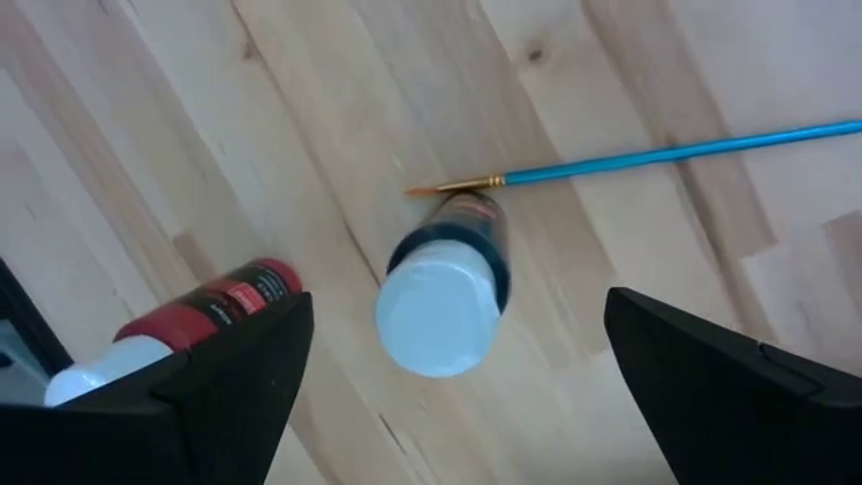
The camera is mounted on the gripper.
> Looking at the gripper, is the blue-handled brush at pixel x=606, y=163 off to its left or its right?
Right, as far as I can tell.
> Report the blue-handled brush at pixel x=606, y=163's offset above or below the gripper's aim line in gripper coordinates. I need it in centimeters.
The gripper should go 2.3 centimeters up.
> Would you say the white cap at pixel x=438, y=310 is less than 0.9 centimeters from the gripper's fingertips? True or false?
False
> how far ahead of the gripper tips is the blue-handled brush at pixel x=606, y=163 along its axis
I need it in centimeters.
7.6 centimeters in the pointing direction.
